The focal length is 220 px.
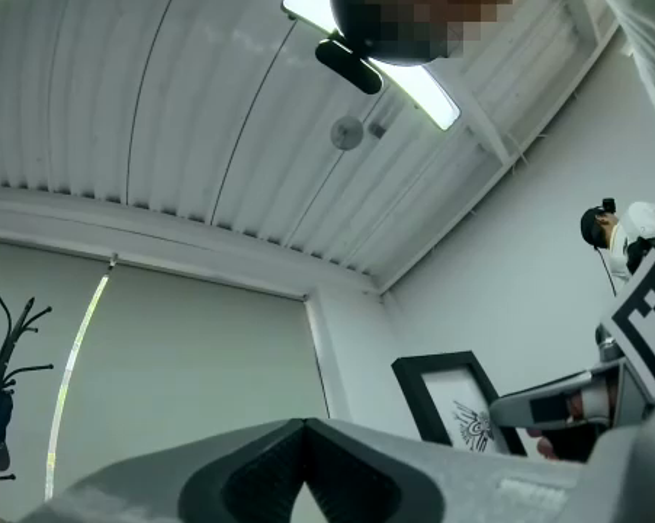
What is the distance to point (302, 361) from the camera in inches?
61.95

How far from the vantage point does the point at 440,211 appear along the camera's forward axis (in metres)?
2.050

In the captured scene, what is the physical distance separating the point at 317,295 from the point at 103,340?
1.676 metres

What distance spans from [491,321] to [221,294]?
2235 millimetres

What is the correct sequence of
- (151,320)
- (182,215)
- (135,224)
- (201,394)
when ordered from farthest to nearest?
(182,215) > (135,224) > (151,320) > (201,394)

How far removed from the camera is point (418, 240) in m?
2.174

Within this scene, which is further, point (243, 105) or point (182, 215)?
point (182, 215)

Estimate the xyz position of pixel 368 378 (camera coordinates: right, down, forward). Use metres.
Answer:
(0.341, 0.899, 1.552)

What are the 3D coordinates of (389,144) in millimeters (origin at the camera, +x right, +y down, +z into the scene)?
(472, -876, 1591)

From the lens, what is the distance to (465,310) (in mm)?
1808

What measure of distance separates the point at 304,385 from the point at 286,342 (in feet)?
1.224

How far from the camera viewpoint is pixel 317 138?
146.8 cm

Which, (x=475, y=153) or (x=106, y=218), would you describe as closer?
(x=106, y=218)

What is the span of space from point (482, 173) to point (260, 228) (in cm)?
202.7

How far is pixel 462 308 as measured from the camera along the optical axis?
1.834 metres

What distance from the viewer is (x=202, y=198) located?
152.6 cm

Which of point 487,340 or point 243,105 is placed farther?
point 487,340

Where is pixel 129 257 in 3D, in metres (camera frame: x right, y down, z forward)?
(-1.480, -0.096, 1.284)

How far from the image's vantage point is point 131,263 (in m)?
1.294

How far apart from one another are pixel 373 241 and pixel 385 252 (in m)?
0.218

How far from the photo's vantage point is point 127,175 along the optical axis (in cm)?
120.1

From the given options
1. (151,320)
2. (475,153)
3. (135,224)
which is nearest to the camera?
(151,320)

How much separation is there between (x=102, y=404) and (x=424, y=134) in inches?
106.53
